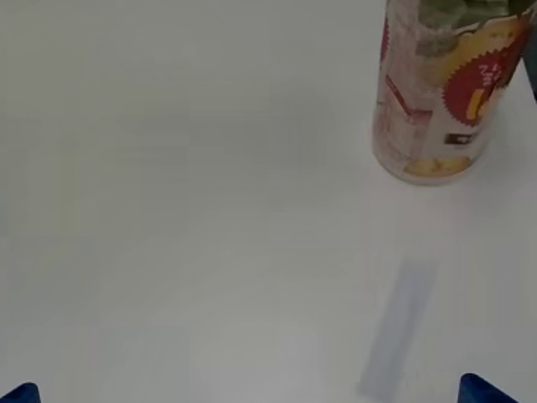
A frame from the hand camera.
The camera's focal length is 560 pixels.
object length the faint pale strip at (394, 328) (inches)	3.3
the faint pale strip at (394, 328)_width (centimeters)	1.9
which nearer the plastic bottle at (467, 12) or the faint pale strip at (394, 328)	plastic bottle
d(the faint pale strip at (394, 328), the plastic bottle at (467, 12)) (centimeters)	16.4
